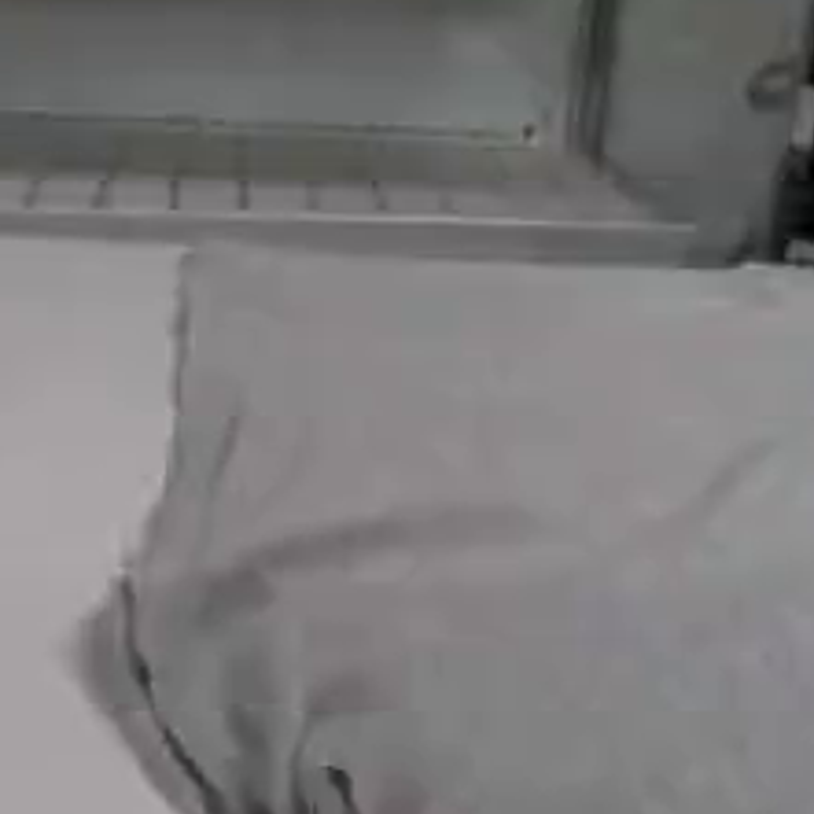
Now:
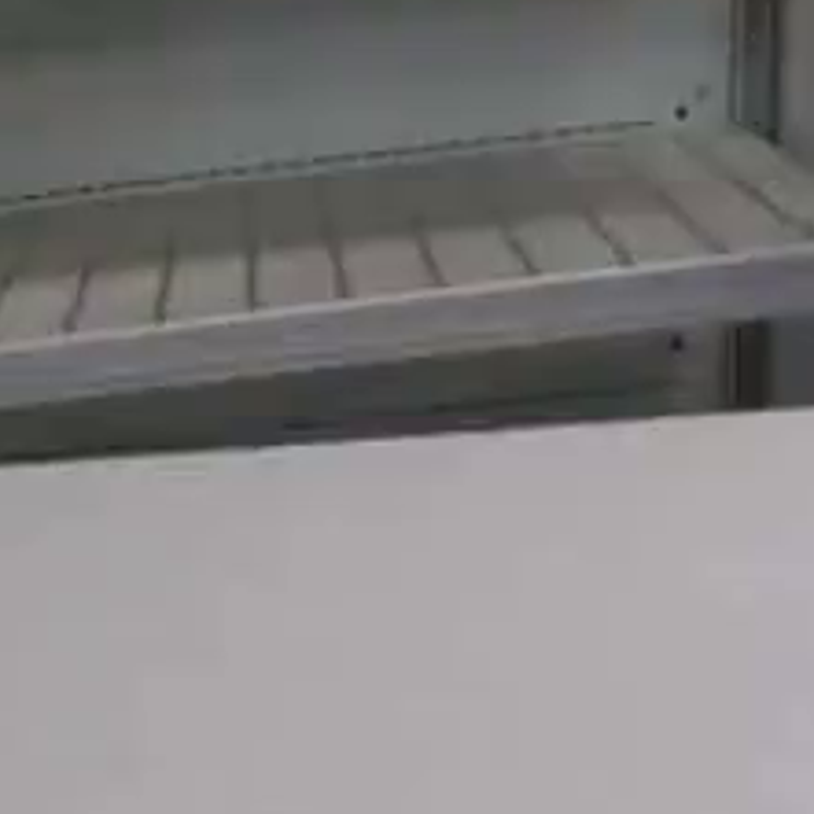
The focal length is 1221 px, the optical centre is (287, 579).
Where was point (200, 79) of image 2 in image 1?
[150, 40]
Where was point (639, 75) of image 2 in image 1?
[500, 96]
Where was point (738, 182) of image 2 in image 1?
[559, 183]
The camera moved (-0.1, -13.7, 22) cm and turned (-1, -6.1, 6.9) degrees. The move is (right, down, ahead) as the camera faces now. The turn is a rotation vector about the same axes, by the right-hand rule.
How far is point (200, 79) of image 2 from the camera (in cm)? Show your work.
Match in image 1: (150, 40)
Lens distortion: small
Corrected for the turn = (150, 40) rotated by (1, 6.1, -6.9) degrees = (215, 32)
Parallax in y = 32 − 79 = -47 px
Pixels from centre = 32 − 579 = -547 px
Depth = (focal length × move down − pixels from centre × move ahead) ÷ parallax = (1221 × (-13.7) − (-547) × 22) ÷ (-47) = (-16727.7 − (-12034)) ÷ (-47) = -4693.7 ÷ (-47) = 99.9 cm
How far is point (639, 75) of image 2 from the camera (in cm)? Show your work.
Match in image 1: (500, 96)
Lens distortion: small
Corrected for the turn = (500, 96) rotated by (1, 6.1, -6.9) degrees = (575, 29)
Parallax in x = 575 − 639 = -64 px
Pixels from centre = 575 − 287 = 288 px
Depth = (focal length × move right − pixels from centre × move ahead) ÷ parallax = (1221 × (-0.1) − 288 × 22) ÷ (-64) = (-122.1 − 6336) ÷ (-64) = -6458.1 ÷ (-64) = 100.9 cm
